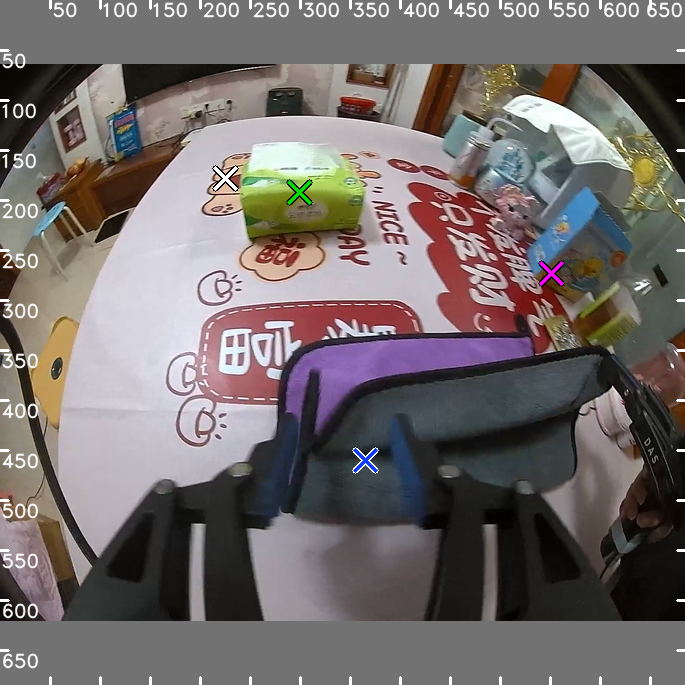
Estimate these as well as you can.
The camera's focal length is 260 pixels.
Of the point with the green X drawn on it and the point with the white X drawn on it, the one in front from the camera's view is the point with the green X drawn on it.
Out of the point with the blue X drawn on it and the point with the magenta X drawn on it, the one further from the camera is the point with the magenta X drawn on it.
